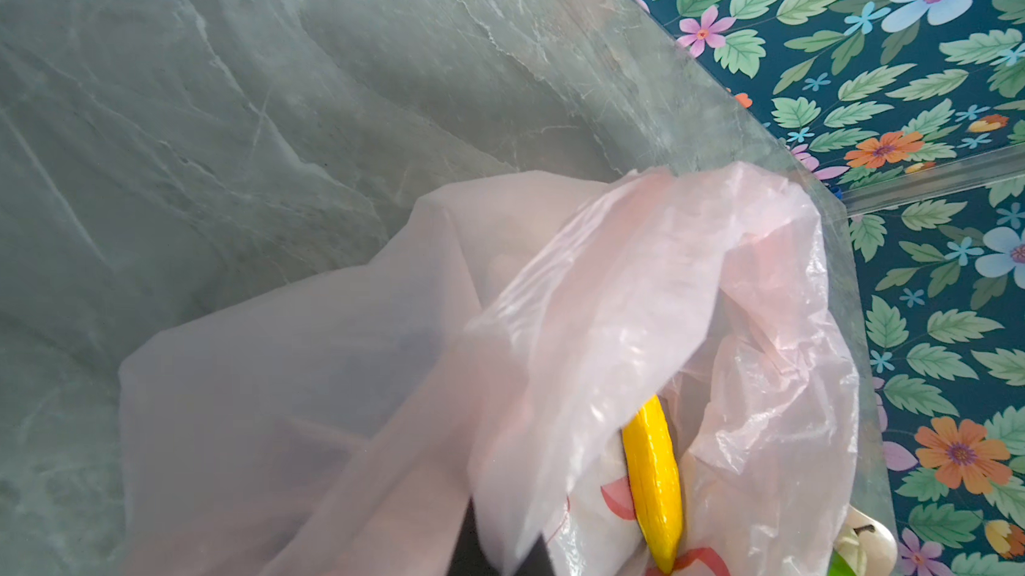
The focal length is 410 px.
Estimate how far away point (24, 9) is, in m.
0.146
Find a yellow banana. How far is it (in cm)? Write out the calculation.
Pixel: (655, 485)
Endpoints: (631, 490), (680, 482)
Span in pixels = sqrt((680 - 631)^2 + (490 - 482)^2) = 50 px
Physical span: about 3.0 cm
Distance = focal length * physical span / span in pixels = 410 * 3.0 / 50 = 24.6 cm
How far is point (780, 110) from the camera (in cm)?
55.5
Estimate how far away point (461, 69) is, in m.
0.256
